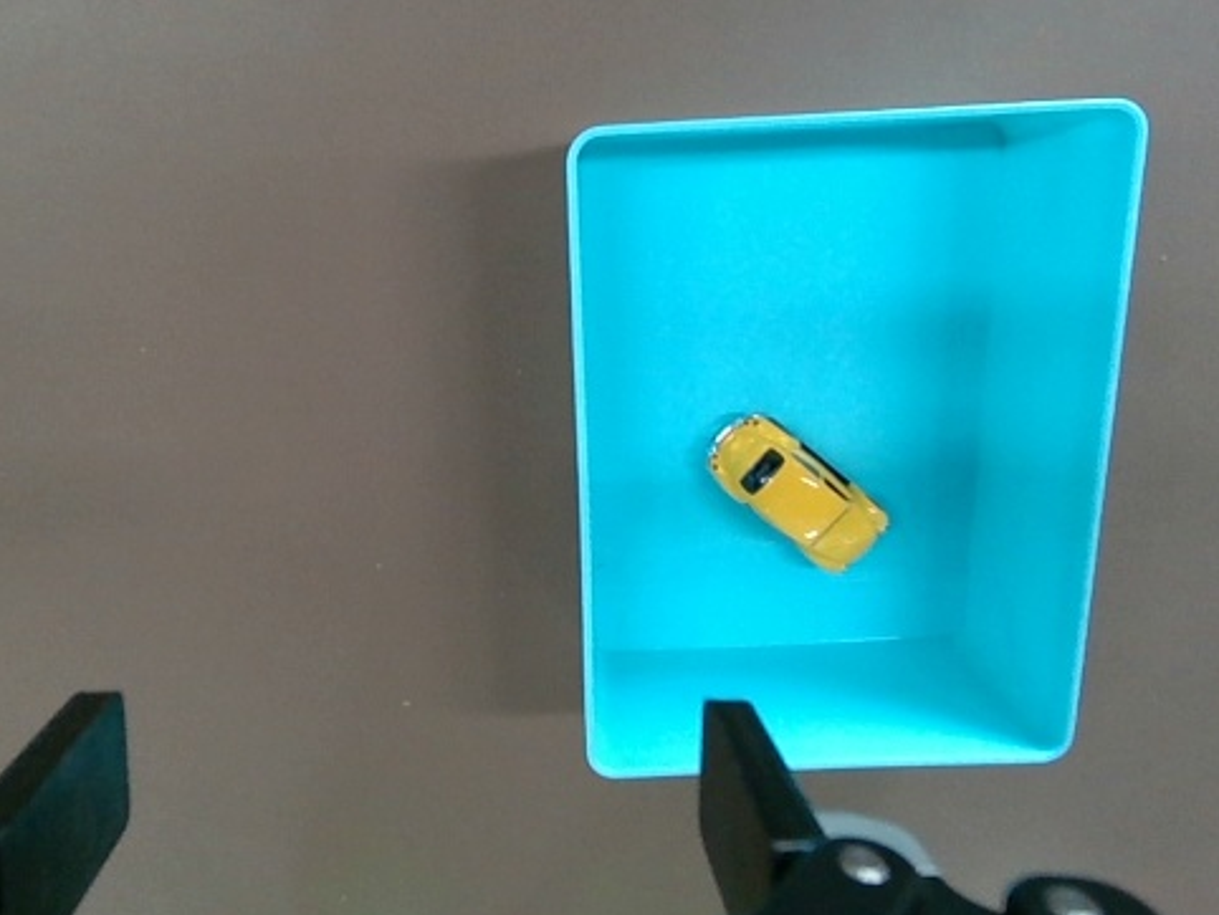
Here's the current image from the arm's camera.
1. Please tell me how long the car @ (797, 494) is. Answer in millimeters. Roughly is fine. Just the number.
101
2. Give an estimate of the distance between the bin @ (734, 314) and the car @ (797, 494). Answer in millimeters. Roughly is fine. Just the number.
101
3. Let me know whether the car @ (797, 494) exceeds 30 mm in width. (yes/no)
Yes.
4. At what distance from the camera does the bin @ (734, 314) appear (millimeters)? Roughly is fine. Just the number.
529
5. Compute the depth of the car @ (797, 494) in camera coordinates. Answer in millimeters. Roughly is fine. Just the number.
515
